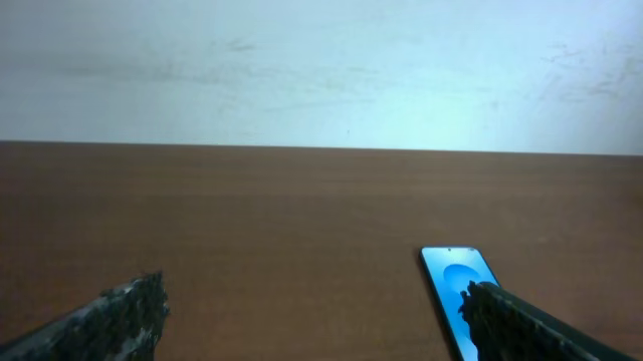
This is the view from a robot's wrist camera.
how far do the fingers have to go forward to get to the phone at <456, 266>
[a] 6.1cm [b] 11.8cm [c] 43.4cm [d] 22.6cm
d
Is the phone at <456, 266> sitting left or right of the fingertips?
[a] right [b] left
a
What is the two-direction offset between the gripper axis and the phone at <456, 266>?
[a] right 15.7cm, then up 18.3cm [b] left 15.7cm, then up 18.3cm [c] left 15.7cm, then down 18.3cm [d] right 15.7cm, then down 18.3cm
d
